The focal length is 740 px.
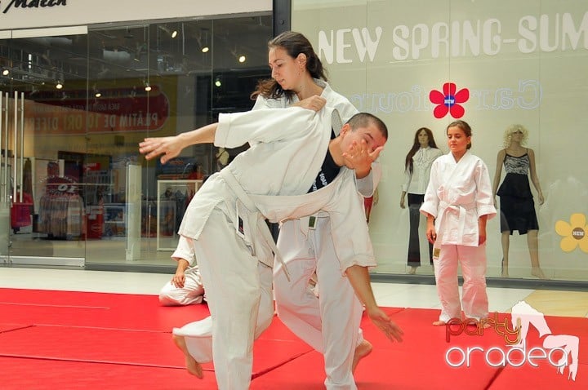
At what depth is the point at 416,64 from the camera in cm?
775

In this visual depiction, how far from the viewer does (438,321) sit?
4980mm

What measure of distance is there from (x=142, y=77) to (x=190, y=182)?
1461 mm

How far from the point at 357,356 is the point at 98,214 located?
6956 millimetres

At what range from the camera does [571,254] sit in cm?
725

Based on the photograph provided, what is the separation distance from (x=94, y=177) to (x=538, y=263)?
5.48m

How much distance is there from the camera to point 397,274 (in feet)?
25.9

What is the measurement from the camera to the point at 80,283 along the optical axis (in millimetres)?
7531

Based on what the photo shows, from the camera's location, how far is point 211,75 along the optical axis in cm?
880

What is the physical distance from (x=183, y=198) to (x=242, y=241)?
6570mm

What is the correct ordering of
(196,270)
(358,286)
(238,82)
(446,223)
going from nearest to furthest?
(358,286) < (446,223) < (196,270) < (238,82)

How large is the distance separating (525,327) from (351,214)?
2367 mm

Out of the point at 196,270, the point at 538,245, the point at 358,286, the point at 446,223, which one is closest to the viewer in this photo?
the point at 358,286

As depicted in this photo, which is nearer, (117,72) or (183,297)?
(183,297)

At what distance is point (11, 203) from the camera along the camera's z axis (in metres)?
9.81

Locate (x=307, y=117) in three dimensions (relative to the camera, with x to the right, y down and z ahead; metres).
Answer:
(0.05, -0.28, 2.63)

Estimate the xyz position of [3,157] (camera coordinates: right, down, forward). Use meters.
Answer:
(-3.83, -0.50, 9.71)

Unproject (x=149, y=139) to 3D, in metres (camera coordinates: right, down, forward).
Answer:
(-0.48, -0.19, 2.46)

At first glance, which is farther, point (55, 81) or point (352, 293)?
point (55, 81)

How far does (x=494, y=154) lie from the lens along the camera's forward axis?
7449 mm

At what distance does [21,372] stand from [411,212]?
17.4ft

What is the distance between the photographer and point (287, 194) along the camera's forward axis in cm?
258

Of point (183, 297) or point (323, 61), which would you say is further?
point (323, 61)
